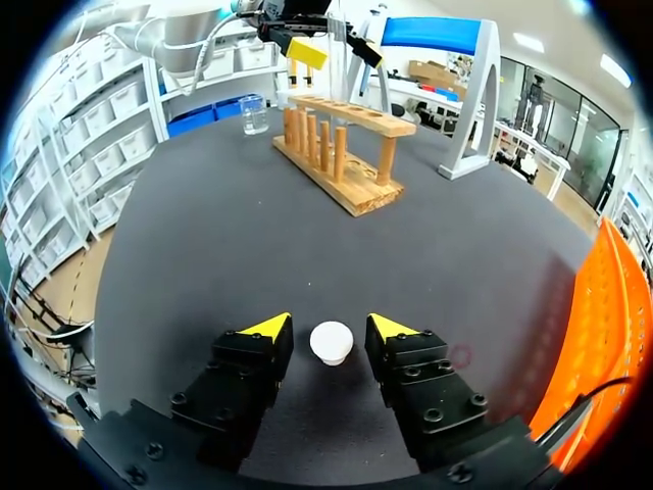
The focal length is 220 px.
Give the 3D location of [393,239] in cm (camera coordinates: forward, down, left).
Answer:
(18.4, 0.1, -5.5)

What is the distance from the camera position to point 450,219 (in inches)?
8.02

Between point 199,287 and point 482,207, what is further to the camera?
point 482,207

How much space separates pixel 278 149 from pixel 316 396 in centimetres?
34.7

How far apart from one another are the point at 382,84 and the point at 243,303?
0.547 m

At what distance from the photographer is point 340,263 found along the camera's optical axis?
0.166 m

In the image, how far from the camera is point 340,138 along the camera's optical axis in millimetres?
189

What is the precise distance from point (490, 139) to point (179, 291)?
489 mm

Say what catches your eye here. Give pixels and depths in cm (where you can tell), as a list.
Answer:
- orange basket [602,338]
- dark table [205,265]: 16.3 cm

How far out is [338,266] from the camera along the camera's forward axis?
16.4cm

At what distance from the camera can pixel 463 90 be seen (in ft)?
7.004

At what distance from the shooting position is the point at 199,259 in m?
0.167

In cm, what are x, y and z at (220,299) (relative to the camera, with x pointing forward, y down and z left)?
(14.1, 4.6, 8.2)

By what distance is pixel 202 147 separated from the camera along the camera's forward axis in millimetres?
389

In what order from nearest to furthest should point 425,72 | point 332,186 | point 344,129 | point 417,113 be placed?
1. point 344,129
2. point 332,186
3. point 425,72
4. point 417,113

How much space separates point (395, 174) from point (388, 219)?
10.1 centimetres

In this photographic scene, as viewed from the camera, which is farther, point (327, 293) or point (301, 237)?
point (301, 237)

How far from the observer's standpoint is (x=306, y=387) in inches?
3.98
